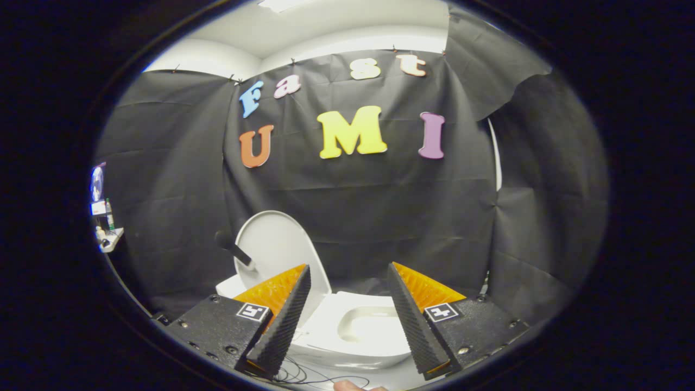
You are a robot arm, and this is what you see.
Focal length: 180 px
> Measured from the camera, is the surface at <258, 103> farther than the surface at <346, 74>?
yes
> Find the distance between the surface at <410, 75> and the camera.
roughly 81.8cm
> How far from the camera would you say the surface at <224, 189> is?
roughly 114.6cm
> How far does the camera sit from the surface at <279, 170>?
roughly 113.6cm
